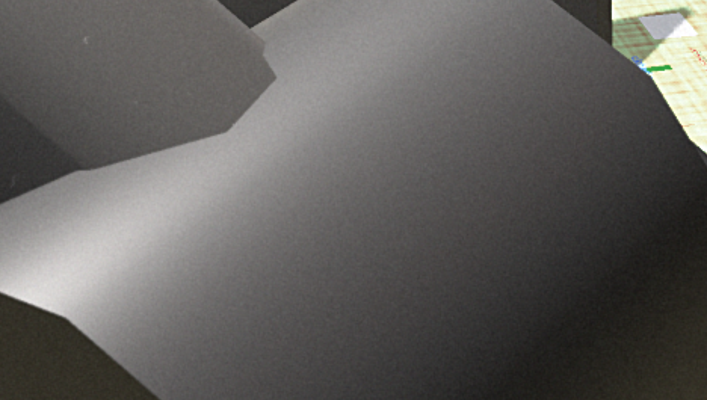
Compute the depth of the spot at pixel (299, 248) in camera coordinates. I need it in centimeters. 24.6 centimeters
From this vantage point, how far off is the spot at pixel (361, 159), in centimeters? 26.1 centimeters
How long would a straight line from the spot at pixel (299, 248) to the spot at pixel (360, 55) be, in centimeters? 4.5 centimeters
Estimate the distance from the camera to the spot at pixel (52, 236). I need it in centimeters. 24.2 centimeters
